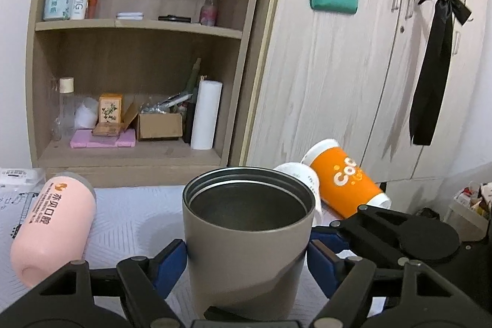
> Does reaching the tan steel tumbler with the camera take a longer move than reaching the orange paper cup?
no
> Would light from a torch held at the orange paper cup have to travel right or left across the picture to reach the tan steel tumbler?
left
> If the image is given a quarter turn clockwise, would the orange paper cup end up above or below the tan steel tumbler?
below
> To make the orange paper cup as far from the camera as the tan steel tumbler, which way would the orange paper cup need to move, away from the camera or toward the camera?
toward the camera
